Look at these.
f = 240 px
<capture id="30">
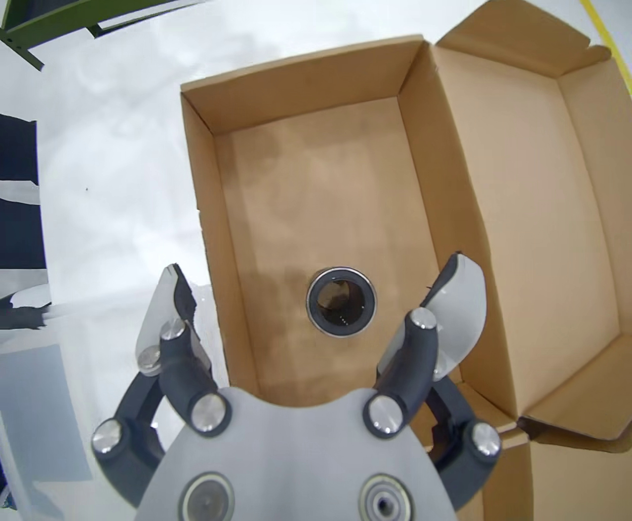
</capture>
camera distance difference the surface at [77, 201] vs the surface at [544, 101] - 3 centimeters
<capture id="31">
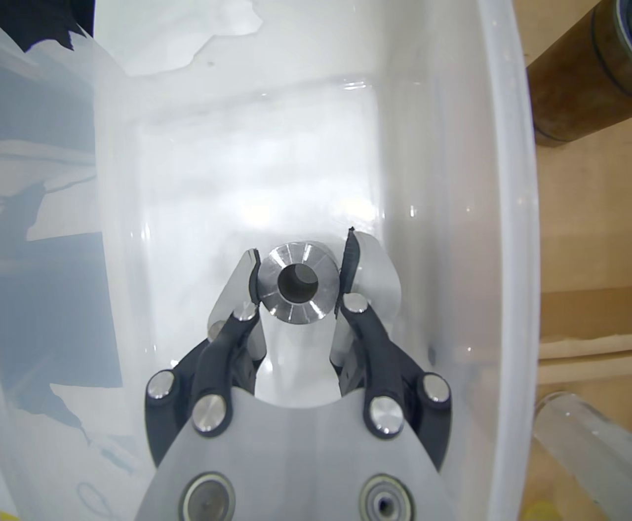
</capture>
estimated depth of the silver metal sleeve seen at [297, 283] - 11 centimeters
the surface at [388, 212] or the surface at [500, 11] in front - the surface at [500, 11]
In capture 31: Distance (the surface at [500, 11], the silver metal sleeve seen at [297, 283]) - 11 centimeters
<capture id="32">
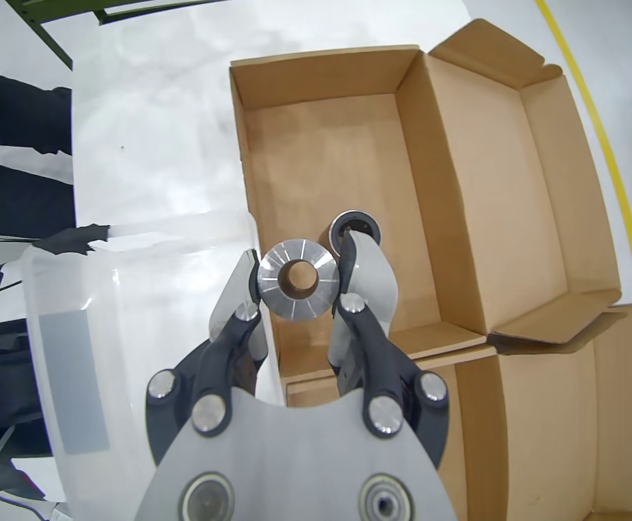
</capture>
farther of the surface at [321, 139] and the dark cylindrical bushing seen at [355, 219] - the surface at [321, 139]
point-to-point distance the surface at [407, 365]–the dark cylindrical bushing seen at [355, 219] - 16 centimeters
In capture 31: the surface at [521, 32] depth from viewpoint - 12 centimeters
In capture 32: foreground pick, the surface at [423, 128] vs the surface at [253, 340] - the surface at [253, 340]
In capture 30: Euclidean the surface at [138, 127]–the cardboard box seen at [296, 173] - 19 centimeters
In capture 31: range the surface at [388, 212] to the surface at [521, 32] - 14 centimeters
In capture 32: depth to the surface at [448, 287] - 27 centimeters
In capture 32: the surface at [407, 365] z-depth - 7 centimeters
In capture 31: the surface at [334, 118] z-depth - 15 centimeters
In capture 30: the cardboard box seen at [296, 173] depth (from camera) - 24 centimeters
